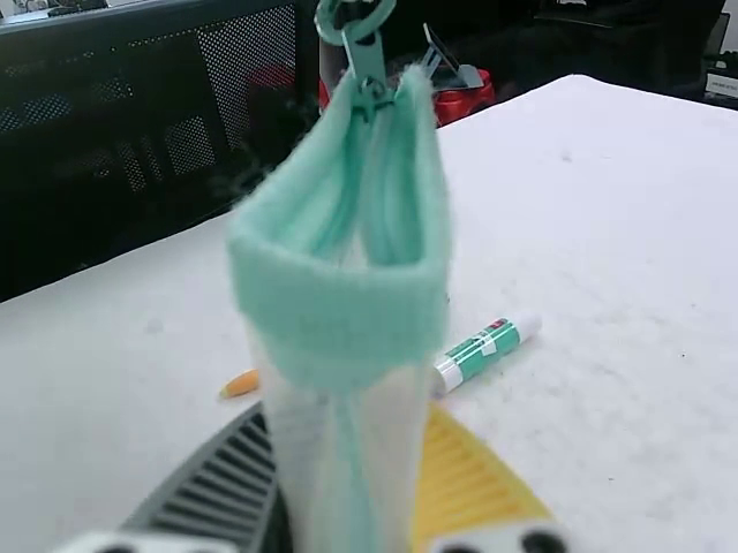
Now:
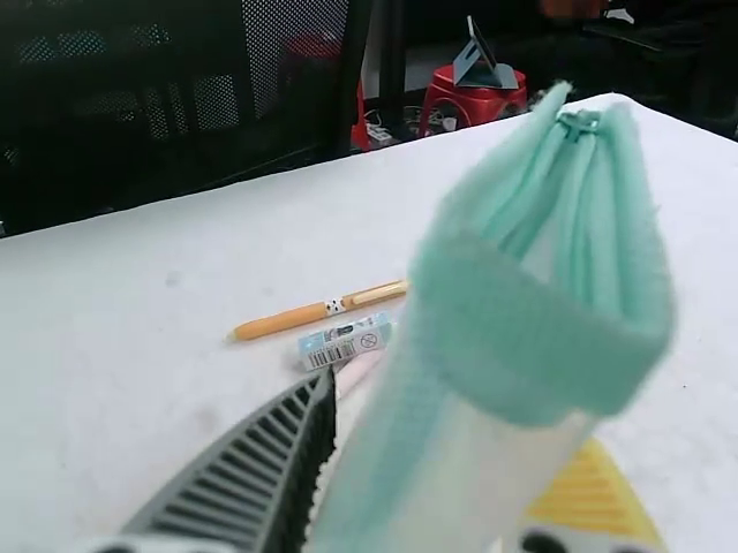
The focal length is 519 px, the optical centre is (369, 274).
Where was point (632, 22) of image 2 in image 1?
[586, 5]
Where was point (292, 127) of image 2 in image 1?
[267, 157]
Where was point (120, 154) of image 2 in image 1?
[101, 211]
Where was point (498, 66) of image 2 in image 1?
[461, 67]
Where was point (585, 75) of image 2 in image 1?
[547, 62]
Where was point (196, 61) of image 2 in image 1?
[162, 108]
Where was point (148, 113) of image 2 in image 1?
[122, 166]
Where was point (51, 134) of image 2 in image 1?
[29, 201]
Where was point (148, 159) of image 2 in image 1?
[129, 211]
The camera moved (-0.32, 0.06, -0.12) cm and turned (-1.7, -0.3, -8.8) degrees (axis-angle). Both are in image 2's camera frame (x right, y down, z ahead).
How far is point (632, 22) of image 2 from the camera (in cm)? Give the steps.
In image 1: (586, 5)
Lens distortion: small
Corrected for the turn = (586, 5) rotated by (1.7, 0.3, 8.8) degrees = (633, 22)
Disparity in x = 633 - 632 = 1 px, too small to triangulate
Estimated depth ≈ 162.9 cm
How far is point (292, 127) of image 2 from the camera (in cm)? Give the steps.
In image 1: (267, 157)
Lens distortion: small
Corrected for the turn = (267, 157) rotated by (1.7, 0.3, 8.8) degrees = (289, 127)
Disparity in x = 289 - 292 = -3 px, too small to triangulate
Estimated depth ≈ 65.8 cm
